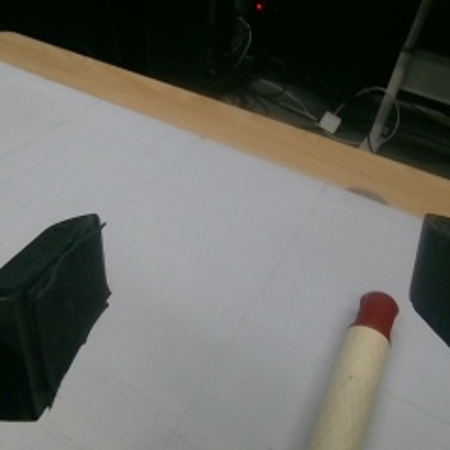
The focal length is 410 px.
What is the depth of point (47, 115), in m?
0.383
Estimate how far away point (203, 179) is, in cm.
33.1
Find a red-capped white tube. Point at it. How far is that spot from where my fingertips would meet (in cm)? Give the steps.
Where the fingertips would meet: at (258, 248), depth ≈ 11.2 cm
Red-capped white tube: at (377, 314), depth ≈ 22.0 cm
Forward = object depth - fingertip depth = 22.0 - 11.2 = 10.8 cm
Right of the fingertips ≈ 7.3 cm
Down from the fingertips ≈ 4.2 cm
Total distance = √(forward² + right² + down²) = √(10.8² + 7.3² + 4.2²) = 13.7 cm
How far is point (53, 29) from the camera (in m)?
1.399
